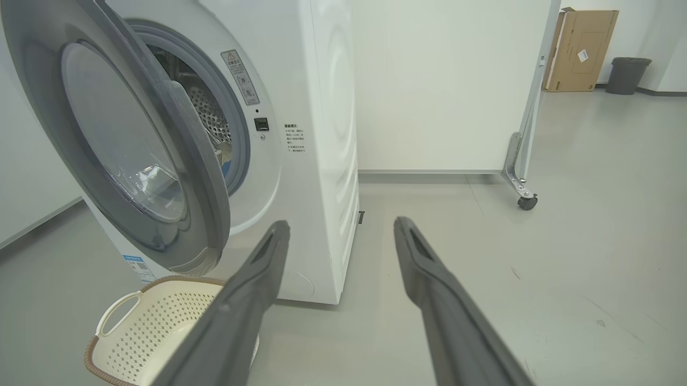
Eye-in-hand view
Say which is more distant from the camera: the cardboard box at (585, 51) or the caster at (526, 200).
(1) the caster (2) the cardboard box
(2) the cardboard box
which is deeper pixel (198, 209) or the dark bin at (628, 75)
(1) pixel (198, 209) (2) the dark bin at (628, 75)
(2) the dark bin at (628, 75)
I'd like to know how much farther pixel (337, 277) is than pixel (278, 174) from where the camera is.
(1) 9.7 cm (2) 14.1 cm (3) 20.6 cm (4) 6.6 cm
(2) 14.1 cm
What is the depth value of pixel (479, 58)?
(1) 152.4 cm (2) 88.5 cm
(2) 88.5 cm
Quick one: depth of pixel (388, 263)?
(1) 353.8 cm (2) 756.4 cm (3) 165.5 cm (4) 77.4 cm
(4) 77.4 cm
